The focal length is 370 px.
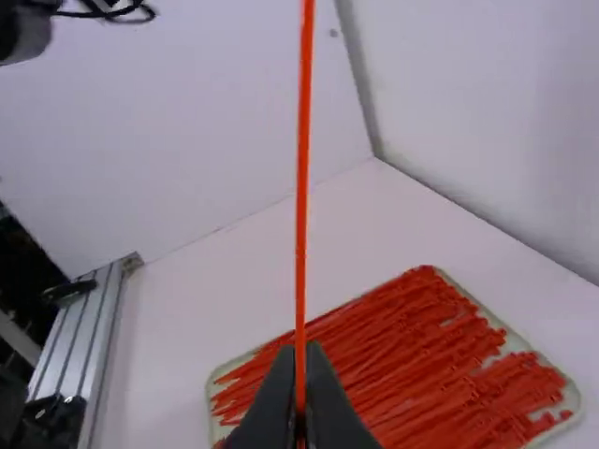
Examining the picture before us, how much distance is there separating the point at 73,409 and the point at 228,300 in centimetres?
26.5

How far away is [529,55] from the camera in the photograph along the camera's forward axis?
0.425m

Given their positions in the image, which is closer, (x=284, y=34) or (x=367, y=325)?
(x=367, y=325)

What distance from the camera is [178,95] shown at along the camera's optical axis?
0.725 m

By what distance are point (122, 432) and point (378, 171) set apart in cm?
69.3

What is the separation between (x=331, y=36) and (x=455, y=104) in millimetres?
333

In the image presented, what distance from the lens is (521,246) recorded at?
1.756ft

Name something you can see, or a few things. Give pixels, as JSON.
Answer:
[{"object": "strip", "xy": [301, 187]}]

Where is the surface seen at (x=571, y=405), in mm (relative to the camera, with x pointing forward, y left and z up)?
(347, -258, -169)

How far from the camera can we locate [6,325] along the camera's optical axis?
3.451 ft

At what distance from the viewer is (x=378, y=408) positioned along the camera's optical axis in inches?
15.70

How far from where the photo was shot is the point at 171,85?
2.342ft

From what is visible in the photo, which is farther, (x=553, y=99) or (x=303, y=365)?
(x=553, y=99)

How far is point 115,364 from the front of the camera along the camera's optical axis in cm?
60.3

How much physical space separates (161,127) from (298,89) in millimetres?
298

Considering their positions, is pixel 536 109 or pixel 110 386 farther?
pixel 110 386

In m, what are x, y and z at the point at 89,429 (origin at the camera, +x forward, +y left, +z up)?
(0.481, 0.280, -0.266)

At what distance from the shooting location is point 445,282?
0.513 meters
